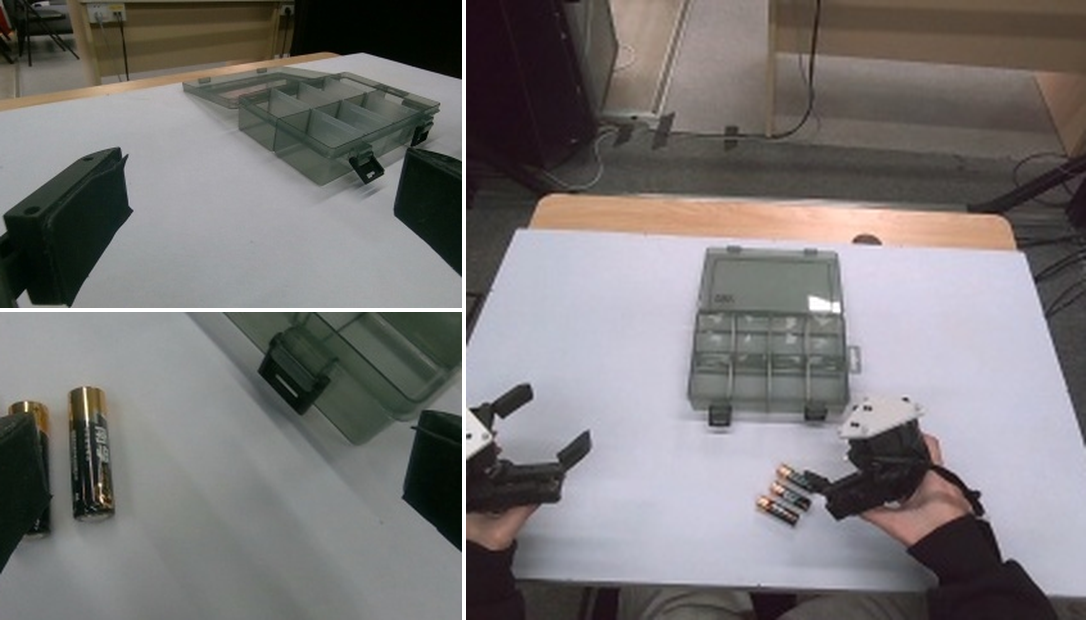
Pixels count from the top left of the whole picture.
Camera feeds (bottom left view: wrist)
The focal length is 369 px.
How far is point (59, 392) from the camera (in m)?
0.151
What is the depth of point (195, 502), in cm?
13.7
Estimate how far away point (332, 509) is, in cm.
13.9
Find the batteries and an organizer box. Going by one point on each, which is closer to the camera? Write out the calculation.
Batteries: at (90, 451), depth ≈ 12.9 cm
Organizer box: at (381, 322), depth ≈ 17.7 cm
Comparison: 12.9 < 17.7
Closer: batteries
